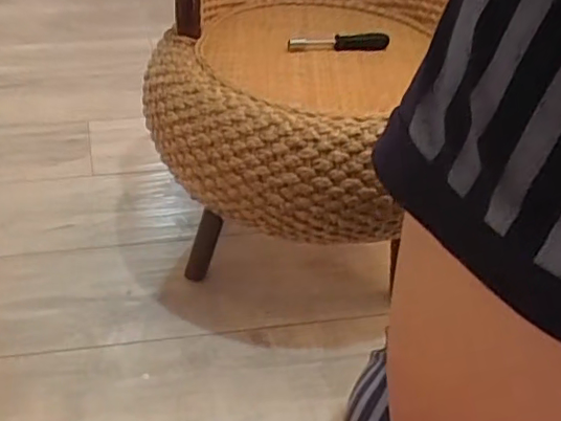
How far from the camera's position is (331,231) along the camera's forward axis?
76.8 cm

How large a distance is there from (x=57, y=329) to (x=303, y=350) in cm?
35.5

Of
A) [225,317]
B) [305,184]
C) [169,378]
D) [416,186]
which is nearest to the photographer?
[416,186]

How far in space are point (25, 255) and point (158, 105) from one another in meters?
0.363

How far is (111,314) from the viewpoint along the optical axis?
2.836ft

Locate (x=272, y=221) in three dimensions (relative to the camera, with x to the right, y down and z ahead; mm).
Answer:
(-14, 14, 761)

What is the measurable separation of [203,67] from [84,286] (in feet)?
1.251

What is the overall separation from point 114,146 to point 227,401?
2.056 ft

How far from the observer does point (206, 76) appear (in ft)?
2.529

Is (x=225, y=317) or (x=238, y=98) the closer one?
(x=238, y=98)

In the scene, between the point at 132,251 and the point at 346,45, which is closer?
the point at 346,45

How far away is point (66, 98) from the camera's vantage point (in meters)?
1.343

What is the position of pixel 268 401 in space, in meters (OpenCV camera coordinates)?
(-0.019, 0.251, 0.797)

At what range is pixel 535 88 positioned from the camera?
17.0cm

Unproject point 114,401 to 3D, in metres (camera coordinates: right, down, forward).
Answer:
(-0.218, 0.251, 0.759)

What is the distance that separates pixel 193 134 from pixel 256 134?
87 mm

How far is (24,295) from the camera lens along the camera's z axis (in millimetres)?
858

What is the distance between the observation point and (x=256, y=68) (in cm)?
81.1

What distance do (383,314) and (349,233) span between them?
0.229 meters

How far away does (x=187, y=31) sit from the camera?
85.5cm

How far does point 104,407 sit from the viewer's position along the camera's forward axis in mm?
748

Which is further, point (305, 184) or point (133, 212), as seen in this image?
point (133, 212)

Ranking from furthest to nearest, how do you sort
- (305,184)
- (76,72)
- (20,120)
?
(76,72), (20,120), (305,184)
